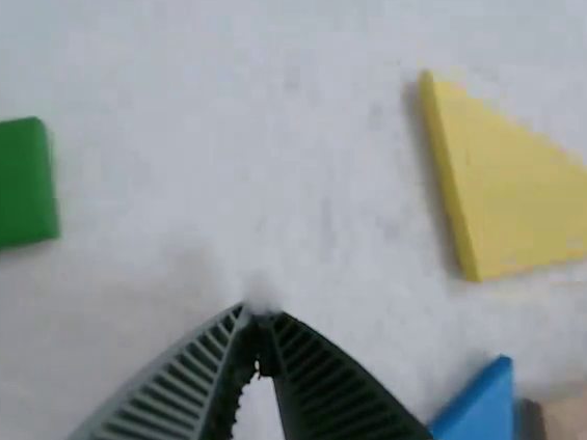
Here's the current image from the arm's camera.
[request] Camera-to-spot at pixel <402, 265> range? No need to be exact. Write numbers in words.
[reply] Fifteen centimetres.
[request] does the camera sit more than 7.5 centimetres from the spot at pixel <516, 377>
Reply YES or NO.
[reply] YES.
[request] Estimate depth: the spot at pixel <469, 410>. No need to be exact. Write numbers in words.
[reply] Fourteen centimetres.
[request] What depth does the camera see the spot at pixel <141, 200> at? No need to be exact. Write numbers in words.
[reply] Fourteen centimetres.
[request] Say which is more distant from the camera: the spot at pixel <24, 241> or the spot at pixel <301, 83>.
[reply] The spot at pixel <301, 83>.
[request] Depth to the spot at pixel <561, 253>, please. No need to be exact. Write numbers in words.
[reply] Fourteen centimetres.
